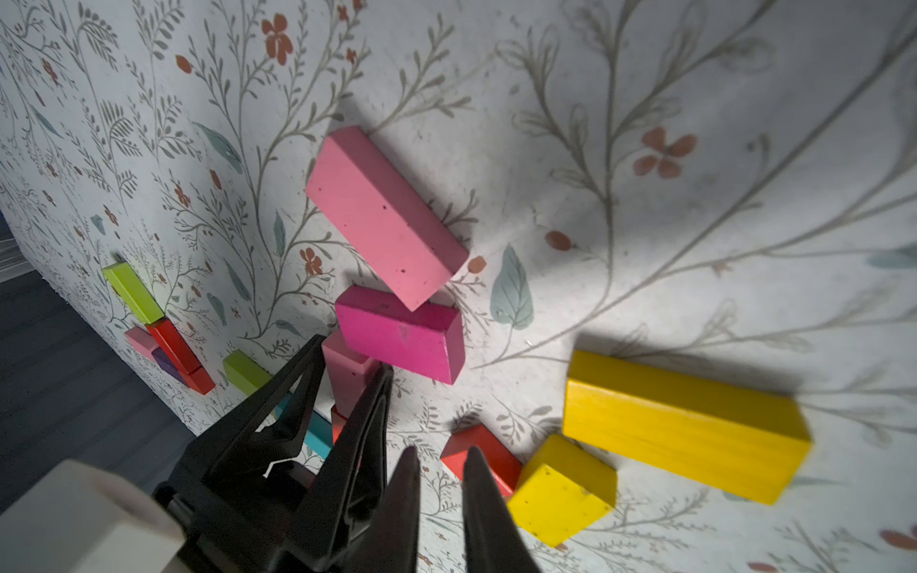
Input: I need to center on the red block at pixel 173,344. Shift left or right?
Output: With the gripper as reference, the red block at pixel 173,344 sits to the left.
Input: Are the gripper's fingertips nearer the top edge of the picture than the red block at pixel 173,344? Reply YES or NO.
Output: NO.
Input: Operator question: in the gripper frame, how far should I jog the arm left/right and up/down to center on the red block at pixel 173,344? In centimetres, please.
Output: To center the red block at pixel 173,344 on the tool axis, the gripper moves 29.2 centimetres to the left and 12.3 centimetres down.
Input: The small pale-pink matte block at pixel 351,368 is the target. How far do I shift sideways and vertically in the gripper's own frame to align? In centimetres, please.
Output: To center the small pale-pink matte block at pixel 351,368 on the tool axis, the gripper moves 5.0 centimetres to the left and 2.8 centimetres down.
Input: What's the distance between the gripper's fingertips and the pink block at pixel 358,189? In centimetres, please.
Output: The separation between the fingertips and the pink block at pixel 358,189 measures 8.7 centimetres.
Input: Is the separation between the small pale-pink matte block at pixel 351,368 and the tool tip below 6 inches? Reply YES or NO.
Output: YES.
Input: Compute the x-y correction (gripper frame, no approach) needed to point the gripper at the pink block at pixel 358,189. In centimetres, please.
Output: The in-plane displacement from the gripper axis to the pink block at pixel 358,189 amounts to 3.1 centimetres to the left and 6.4 centimetres up.
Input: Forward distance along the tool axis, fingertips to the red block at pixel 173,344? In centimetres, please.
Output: The axial distance from the jaws to the red block at pixel 173,344 is 21.4 centimetres.
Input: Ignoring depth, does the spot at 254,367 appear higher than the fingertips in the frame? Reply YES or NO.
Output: YES.
